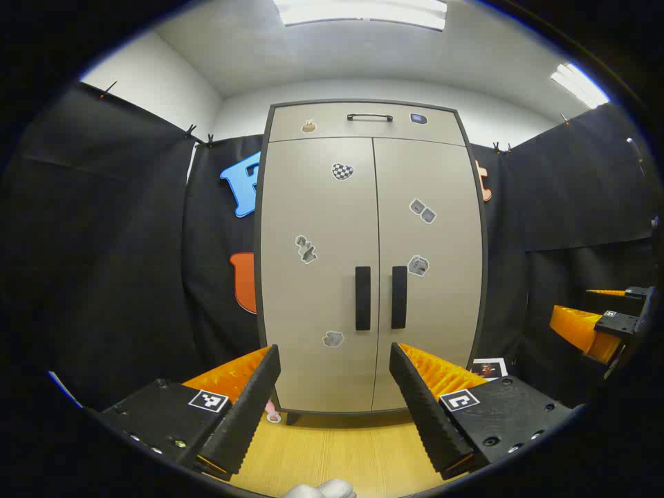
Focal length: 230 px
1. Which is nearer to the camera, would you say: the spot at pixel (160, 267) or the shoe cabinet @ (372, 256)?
The shoe cabinet @ (372, 256).
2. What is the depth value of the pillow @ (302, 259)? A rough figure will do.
I can't spot any pillow.
